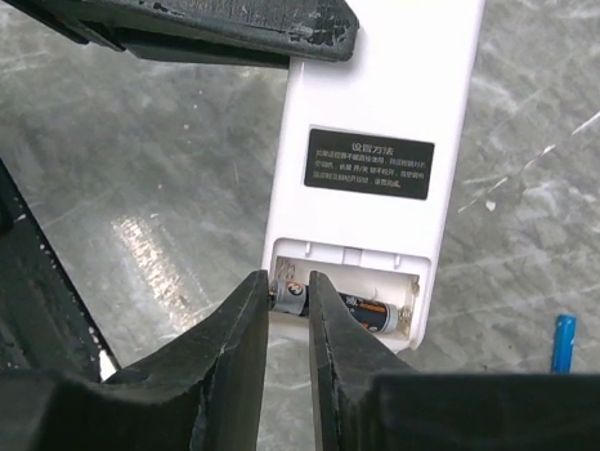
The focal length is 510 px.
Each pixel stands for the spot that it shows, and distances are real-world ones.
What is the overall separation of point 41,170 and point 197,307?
0.467 ft

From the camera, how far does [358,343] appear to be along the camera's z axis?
0.09 metres

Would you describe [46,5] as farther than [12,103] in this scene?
No

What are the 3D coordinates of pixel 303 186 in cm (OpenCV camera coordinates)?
(0.1, -1.1, 14.8)

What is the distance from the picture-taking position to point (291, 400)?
31.4 centimetres

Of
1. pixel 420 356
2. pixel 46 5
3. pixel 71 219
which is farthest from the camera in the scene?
pixel 71 219

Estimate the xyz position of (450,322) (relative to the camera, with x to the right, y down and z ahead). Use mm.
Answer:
(95, 61, 318)

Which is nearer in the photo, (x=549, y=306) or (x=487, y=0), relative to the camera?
(x=549, y=306)

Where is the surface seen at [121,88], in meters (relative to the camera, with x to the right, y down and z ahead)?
(-0.123, -0.095, 0.350)

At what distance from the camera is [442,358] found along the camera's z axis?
315mm

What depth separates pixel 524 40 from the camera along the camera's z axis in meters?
0.35

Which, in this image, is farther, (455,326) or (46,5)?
(455,326)

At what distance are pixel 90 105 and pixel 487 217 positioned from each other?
10.96 inches

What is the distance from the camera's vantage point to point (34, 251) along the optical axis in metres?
0.33

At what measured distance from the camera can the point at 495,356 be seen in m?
0.31

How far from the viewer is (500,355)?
1.032ft

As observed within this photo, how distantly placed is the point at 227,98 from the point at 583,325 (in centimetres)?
27.5

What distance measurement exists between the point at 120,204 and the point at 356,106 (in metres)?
0.24

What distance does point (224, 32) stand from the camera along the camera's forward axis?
5.31 inches

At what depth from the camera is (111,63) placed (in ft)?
1.16

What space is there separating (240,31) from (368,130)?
45 millimetres

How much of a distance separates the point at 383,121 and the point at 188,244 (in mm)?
214

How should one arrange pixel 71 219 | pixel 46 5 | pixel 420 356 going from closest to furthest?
pixel 46 5 → pixel 420 356 → pixel 71 219
